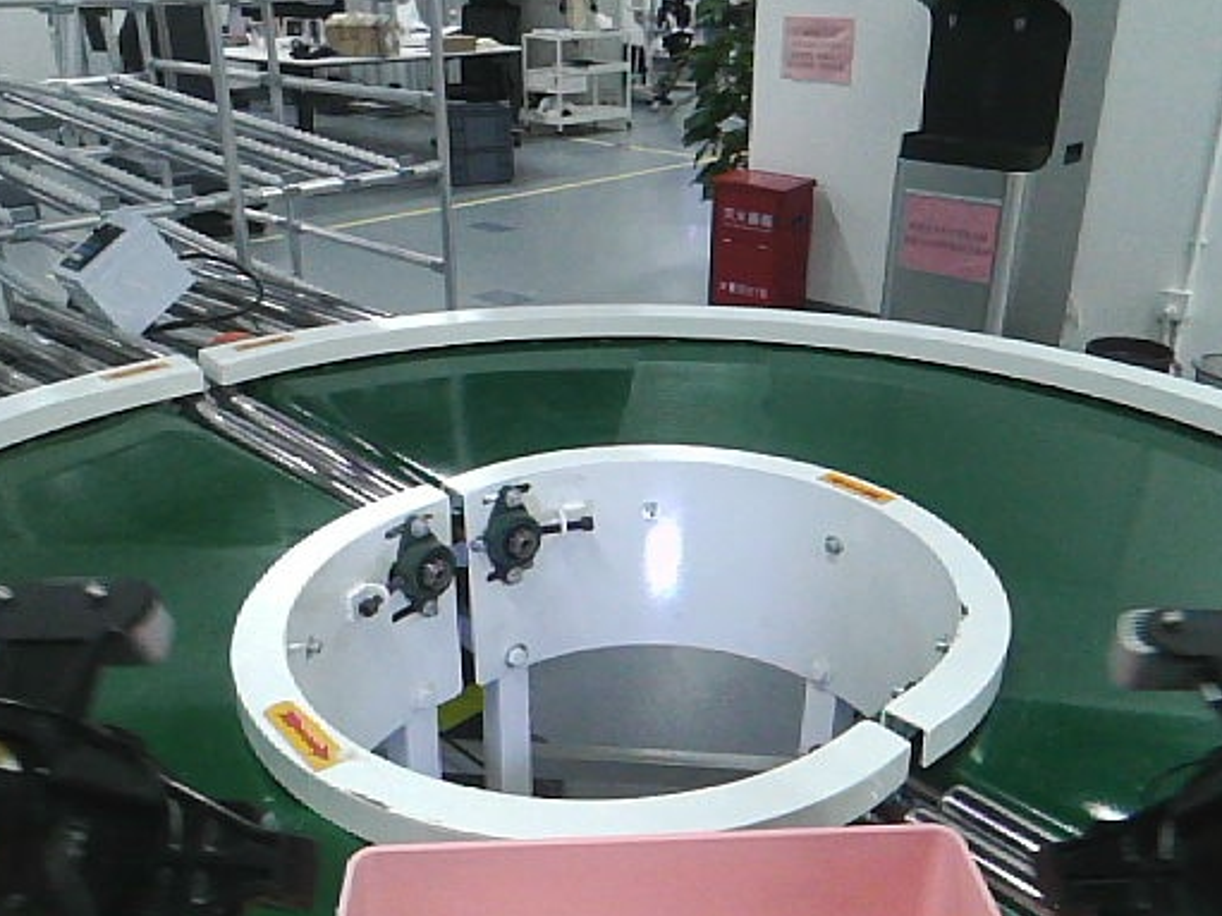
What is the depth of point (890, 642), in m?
1.14
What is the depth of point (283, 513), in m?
1.20
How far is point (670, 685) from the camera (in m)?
2.32
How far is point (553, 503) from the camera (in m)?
1.23
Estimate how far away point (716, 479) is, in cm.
122.7
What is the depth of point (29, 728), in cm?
37.0
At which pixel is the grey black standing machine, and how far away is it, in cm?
(964, 259), 328.1 cm
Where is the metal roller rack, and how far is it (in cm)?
(235, 123), 241.8 cm
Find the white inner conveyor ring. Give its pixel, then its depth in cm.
(359, 637), 109.2 cm
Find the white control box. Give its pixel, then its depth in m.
(125, 269), 1.873 m
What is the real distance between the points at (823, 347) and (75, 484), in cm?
98.8
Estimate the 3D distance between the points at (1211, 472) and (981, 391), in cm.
32.0
